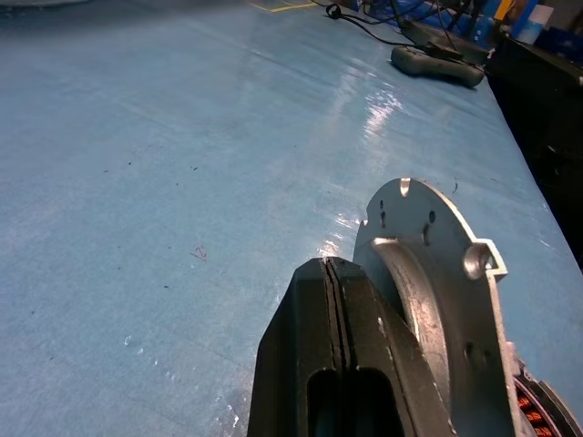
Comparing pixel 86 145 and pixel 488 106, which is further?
pixel 488 106

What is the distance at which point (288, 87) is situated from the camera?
442mm

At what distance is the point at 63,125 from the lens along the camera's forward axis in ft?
0.894

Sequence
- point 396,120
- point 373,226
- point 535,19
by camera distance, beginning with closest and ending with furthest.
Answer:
point 373,226 < point 396,120 < point 535,19

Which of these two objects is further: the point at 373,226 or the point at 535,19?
the point at 535,19

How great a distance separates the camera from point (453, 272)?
84mm

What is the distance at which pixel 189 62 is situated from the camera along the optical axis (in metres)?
0.415

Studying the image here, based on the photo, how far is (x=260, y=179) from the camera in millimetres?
295

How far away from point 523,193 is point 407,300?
41.8 centimetres

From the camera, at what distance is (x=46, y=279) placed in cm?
18.2

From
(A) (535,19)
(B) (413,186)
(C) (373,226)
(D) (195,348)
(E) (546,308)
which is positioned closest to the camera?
(B) (413,186)

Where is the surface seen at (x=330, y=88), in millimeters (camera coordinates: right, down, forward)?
(50, -176, 477)

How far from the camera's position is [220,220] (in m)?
0.250

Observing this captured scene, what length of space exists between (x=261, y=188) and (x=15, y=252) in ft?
0.537

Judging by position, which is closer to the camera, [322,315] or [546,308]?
[322,315]

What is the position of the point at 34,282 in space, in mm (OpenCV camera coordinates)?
(-130, 31, 179)

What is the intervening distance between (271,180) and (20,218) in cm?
17.1

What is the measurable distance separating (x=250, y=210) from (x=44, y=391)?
0.523 ft

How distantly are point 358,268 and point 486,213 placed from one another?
1.096 feet

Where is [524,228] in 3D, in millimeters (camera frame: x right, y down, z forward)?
(235, 8, 362)

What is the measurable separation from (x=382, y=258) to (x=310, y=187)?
209 millimetres

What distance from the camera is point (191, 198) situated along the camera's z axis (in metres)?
0.256

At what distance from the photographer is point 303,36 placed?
0.620 m
